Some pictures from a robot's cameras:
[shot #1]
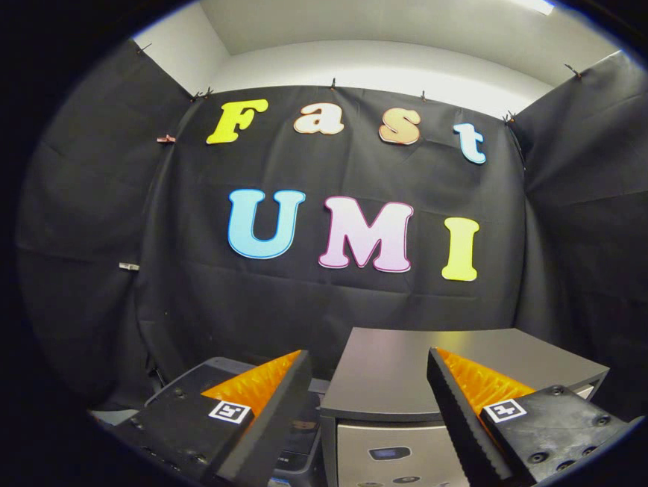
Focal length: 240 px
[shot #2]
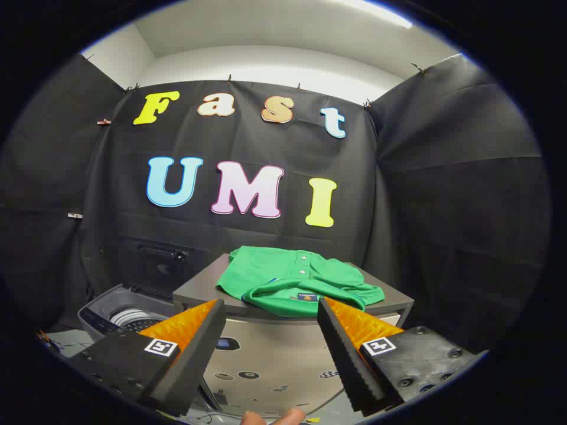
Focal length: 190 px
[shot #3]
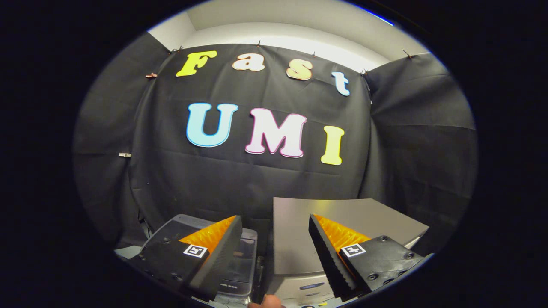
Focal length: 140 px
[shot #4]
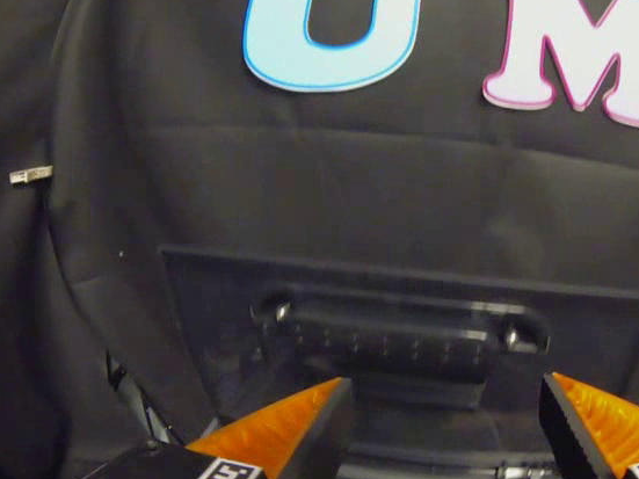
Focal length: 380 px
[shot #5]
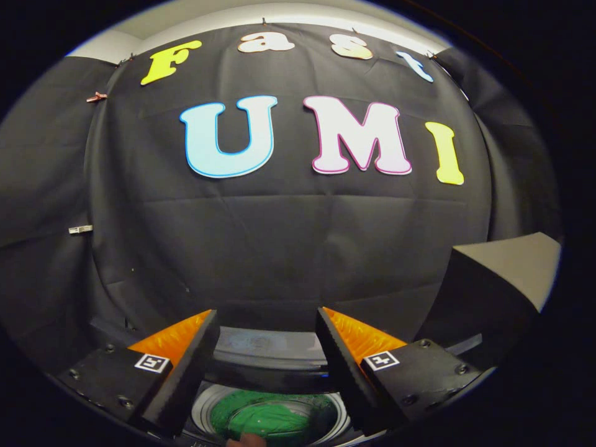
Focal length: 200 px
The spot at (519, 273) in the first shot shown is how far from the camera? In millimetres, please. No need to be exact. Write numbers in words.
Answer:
two hundred sixty-nine millimetres
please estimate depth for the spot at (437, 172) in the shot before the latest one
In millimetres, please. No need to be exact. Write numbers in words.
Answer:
five hundred sixty-seven millimetres
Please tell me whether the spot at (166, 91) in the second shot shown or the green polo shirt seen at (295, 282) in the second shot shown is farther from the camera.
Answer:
the spot at (166, 91) in the second shot shown
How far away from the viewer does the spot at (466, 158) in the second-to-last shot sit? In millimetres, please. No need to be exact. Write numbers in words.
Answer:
five hundred forty-nine millimetres
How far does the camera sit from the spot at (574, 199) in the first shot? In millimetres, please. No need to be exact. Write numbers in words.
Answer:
one hundred eighty-two millimetres
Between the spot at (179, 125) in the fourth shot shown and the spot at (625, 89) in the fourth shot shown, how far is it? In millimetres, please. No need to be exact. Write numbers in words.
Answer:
seven hundred ninety millimetres
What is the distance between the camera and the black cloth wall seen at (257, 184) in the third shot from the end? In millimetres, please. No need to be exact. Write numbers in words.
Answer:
two hundred seventy millimetres
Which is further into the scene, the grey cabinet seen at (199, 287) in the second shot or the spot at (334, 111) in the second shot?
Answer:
the spot at (334, 111) in the second shot
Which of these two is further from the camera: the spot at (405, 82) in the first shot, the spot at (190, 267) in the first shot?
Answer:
the spot at (405, 82) in the first shot
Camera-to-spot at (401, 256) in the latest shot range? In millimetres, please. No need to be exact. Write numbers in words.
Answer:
two hundred seventeen millimetres
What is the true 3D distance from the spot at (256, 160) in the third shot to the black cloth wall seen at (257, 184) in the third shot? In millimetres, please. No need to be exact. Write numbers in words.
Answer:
fifty-four millimetres
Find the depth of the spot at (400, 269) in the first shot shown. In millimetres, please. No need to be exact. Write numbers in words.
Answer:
two hundred ninety-six millimetres
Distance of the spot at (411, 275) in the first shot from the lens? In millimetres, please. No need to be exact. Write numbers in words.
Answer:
two hundred ninety-three millimetres
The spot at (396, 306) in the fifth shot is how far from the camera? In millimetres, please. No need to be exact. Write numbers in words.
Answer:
two hundred twenty-six millimetres
